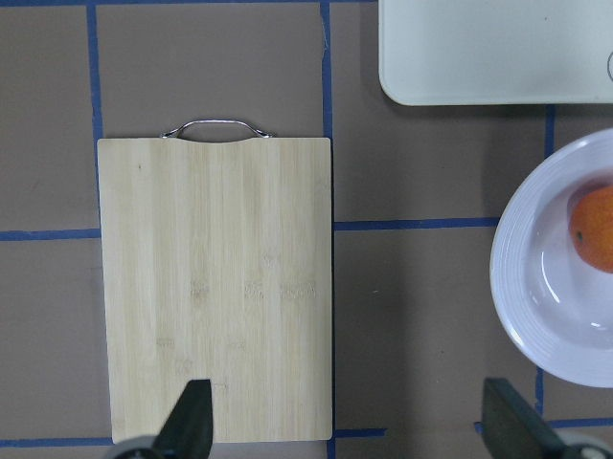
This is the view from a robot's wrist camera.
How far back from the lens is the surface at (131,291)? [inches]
18.4
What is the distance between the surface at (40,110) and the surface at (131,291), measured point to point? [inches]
8.3
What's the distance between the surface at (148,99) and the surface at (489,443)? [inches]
17.5
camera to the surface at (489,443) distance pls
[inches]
5.6
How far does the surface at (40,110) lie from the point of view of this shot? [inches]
18.2
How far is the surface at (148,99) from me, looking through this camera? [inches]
18.3
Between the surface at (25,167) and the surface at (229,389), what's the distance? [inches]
12.6
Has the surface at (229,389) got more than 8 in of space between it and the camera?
yes
